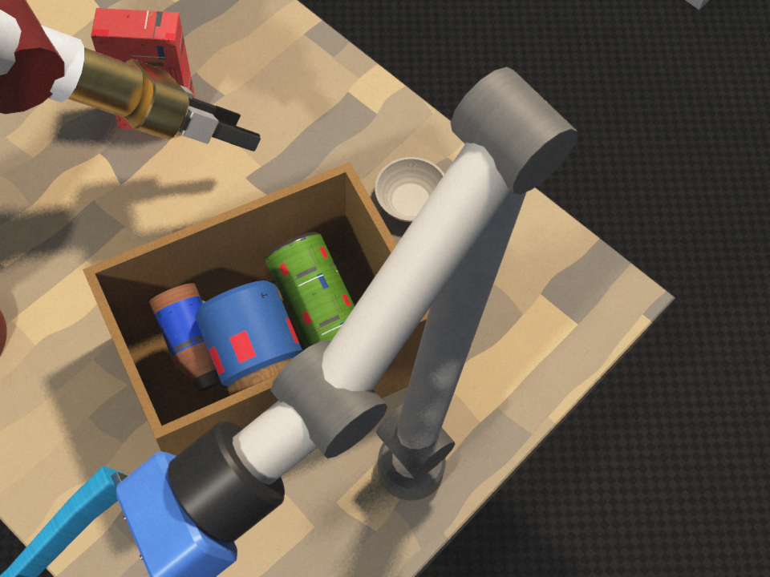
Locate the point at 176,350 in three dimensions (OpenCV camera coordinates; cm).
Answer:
(-21.4, 6.4, 122.5)

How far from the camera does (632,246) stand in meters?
2.24

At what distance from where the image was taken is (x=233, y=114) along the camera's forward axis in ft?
4.42

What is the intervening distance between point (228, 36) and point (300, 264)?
44.5cm

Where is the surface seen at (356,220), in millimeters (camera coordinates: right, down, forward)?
(-31, -74, 1307)

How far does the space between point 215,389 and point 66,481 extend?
0.19m

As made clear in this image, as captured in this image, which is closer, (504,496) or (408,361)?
(408,361)

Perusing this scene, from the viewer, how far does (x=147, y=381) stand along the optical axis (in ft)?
4.36

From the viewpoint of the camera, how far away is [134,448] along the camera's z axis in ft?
4.26

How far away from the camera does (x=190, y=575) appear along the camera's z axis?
2.664 ft

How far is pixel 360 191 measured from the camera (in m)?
1.25

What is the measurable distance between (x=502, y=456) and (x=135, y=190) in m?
0.55

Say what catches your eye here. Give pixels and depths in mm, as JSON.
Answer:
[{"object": "jar", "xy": [248, 334], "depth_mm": 1168}, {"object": "can", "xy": [310, 287], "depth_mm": 1241}]

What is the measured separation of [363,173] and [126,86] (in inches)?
13.84

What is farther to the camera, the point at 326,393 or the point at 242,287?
the point at 242,287

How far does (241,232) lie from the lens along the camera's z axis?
1270 mm

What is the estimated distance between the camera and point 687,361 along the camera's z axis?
2141 mm

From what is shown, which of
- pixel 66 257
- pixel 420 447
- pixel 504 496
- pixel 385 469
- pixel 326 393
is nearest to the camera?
pixel 326 393
